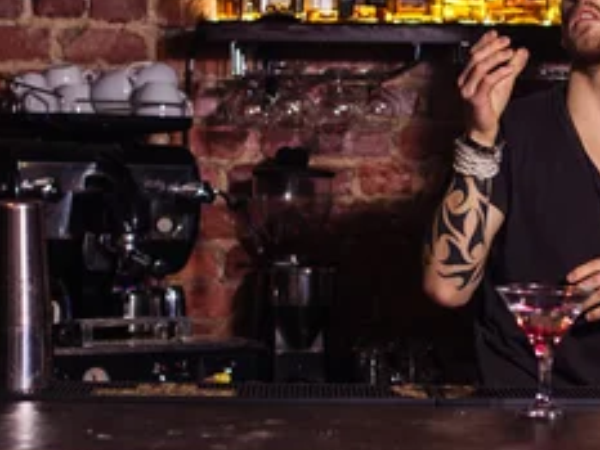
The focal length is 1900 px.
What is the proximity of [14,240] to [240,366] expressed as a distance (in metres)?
1.25

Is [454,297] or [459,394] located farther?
[454,297]

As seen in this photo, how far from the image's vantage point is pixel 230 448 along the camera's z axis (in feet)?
7.27

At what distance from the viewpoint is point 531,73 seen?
4.18 metres

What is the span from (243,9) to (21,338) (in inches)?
64.3

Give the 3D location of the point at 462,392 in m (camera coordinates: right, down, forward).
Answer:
(0.23, 0.24, 2.74)

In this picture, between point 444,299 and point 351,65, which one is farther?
point 351,65

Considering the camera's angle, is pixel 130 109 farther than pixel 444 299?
Yes

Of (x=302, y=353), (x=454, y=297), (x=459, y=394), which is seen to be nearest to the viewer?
(x=459, y=394)

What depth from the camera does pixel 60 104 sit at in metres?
4.07

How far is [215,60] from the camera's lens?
4370mm

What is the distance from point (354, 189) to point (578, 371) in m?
1.07

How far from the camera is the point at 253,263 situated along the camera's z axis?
4419 mm

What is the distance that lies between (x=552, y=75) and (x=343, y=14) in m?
0.47

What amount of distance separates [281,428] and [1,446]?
358 millimetres

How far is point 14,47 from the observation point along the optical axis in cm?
441

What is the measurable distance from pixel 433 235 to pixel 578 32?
51 centimetres

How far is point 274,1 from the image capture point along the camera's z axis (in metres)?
4.13

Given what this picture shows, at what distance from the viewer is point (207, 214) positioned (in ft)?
14.4

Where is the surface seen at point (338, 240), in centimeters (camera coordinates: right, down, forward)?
(9, 4, 437)

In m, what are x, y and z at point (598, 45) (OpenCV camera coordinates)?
(0.56, -0.34, 3.54)

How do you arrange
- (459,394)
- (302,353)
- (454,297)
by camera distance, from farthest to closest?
(302,353) > (454,297) > (459,394)

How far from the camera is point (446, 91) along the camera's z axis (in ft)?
14.3
